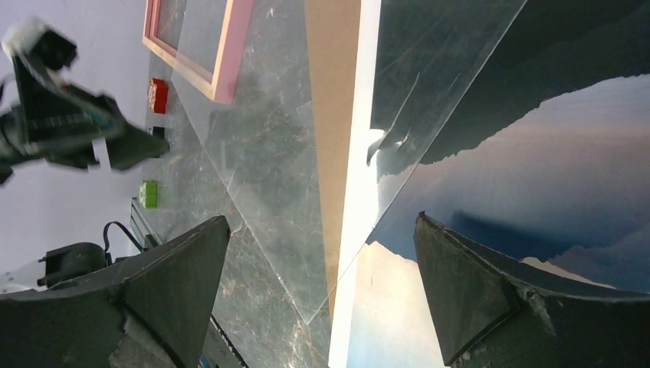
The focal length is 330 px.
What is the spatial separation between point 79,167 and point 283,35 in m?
0.27

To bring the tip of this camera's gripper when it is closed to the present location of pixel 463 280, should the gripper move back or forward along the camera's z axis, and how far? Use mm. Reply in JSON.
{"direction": "back", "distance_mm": 53}

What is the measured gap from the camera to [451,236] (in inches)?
4.44

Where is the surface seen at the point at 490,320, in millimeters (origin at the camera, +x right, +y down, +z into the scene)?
(41, 33, 81)

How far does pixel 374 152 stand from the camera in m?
0.19

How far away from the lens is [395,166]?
17.8cm

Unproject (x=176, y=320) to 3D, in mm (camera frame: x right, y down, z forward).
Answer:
(-43, 40, 97)

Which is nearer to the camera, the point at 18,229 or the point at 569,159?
the point at 569,159

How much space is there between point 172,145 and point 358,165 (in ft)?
1.42

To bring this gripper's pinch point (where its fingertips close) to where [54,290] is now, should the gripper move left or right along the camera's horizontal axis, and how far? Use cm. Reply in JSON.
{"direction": "left", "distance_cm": 5.4}

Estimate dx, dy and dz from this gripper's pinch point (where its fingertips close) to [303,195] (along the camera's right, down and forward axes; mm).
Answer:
(-13, -9, 101)

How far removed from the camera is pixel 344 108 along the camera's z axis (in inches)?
8.29

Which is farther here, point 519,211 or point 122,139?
point 122,139

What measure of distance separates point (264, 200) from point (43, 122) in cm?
22.6

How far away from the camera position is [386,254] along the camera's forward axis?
181 millimetres

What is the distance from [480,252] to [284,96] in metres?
0.21

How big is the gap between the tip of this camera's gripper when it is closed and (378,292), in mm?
66

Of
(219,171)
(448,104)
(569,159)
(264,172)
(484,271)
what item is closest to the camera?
(484,271)

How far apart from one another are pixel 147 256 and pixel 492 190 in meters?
0.13

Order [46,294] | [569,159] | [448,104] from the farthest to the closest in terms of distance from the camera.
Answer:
[448,104]
[569,159]
[46,294]

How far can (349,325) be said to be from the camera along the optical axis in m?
0.20

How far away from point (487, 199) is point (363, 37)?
0.396 ft

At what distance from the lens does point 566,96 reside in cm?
11.9

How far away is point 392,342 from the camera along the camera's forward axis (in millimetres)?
177

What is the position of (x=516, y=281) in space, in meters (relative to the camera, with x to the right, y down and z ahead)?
(0.044, 0.022, 0.075)

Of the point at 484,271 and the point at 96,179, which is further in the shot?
the point at 96,179

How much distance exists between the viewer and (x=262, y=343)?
0.970ft
